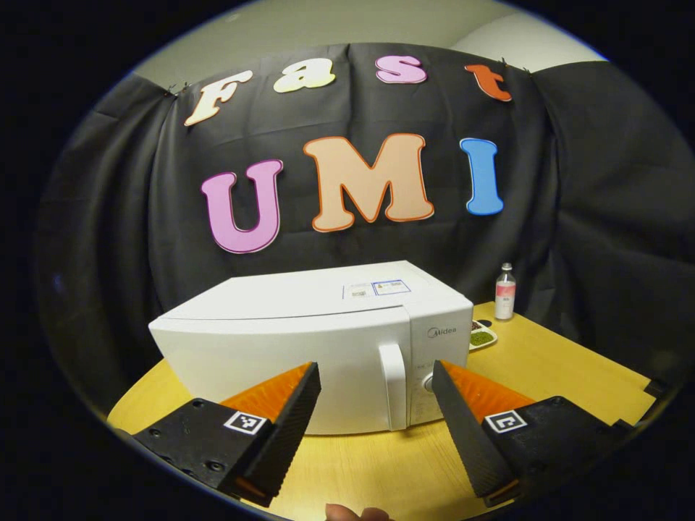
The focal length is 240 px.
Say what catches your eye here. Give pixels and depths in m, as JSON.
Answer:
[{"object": "closed white box-shaped microwave oven", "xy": [318, 340], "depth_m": 0.203}, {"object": "wooden table", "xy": [549, 362], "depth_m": 0.282}]

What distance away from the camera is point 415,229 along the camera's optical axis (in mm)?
622

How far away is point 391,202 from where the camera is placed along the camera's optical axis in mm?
607

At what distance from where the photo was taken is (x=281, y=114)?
0.58m

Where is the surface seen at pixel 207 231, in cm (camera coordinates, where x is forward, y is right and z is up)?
(64.3, -45.3, 10.5)

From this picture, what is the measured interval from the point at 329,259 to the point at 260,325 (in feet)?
1.43

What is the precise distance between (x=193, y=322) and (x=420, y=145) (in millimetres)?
712

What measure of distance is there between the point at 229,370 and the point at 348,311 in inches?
6.28

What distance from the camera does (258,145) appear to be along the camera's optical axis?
1.939 feet

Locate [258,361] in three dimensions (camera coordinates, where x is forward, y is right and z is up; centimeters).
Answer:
(20.6, -9.5, -11.6)

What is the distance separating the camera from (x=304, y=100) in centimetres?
57.0

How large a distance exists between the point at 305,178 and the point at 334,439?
26.14 inches

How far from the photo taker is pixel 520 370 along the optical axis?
299 mm

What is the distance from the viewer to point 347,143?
0.58m

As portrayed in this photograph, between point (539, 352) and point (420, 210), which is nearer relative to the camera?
point (539, 352)

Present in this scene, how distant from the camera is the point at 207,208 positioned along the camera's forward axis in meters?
0.63

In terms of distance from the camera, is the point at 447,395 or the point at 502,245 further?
the point at 502,245

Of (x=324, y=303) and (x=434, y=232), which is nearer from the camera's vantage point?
(x=324, y=303)
